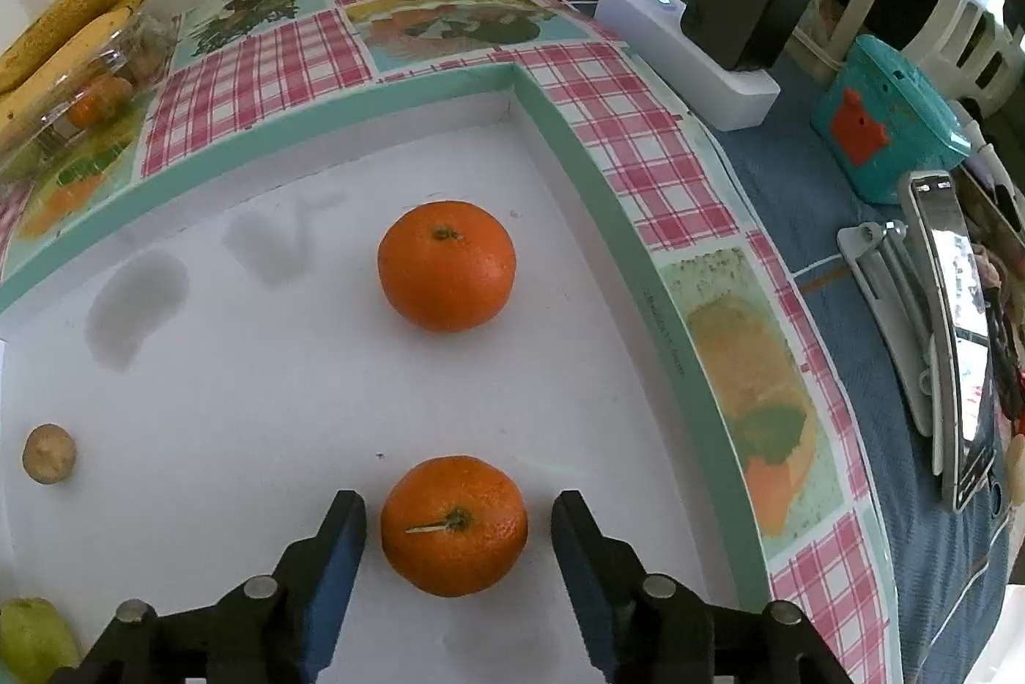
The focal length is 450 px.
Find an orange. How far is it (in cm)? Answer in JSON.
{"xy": [455, 516], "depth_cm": 10.0}
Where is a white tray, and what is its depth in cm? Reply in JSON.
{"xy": [272, 387], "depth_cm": 13.8}
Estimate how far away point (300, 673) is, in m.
0.06
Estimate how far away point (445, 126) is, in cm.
15.8
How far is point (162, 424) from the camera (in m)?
0.14
